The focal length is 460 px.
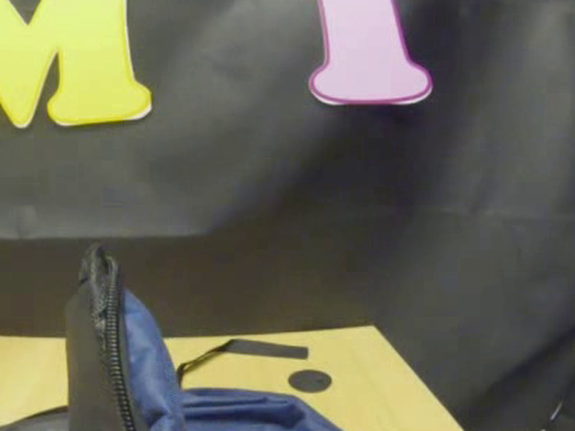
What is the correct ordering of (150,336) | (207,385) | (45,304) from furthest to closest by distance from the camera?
(45,304), (207,385), (150,336)

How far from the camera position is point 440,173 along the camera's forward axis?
2.045 feet

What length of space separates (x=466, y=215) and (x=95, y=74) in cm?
56.1

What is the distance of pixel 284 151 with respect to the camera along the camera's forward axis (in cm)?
59.3

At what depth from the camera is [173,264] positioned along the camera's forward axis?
2.003 feet

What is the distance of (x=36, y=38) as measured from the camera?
0.558m

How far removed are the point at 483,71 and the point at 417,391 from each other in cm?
49.2

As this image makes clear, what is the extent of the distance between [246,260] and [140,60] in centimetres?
34.2

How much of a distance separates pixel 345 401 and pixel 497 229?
1.164 feet

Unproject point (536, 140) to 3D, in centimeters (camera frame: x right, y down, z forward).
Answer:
(37.9, -13.7, 60.9)

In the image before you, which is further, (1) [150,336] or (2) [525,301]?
(2) [525,301]

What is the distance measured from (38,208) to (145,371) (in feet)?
1.788

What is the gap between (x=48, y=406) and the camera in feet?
1.399

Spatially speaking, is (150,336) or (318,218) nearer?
(150,336)

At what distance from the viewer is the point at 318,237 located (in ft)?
2.076

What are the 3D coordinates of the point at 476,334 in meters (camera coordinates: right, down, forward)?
(0.308, 0.191, 0.662)

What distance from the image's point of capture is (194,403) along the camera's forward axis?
42.2 centimetres

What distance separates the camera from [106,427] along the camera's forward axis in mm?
121

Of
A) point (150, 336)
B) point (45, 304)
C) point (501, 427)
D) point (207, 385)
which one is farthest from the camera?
point (501, 427)

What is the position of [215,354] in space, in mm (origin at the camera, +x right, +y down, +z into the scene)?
(-94, 217, 604)

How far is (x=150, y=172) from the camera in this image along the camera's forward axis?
1.931 feet

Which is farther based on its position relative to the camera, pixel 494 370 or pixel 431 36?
pixel 494 370

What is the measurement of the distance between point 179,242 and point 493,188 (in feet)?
1.499
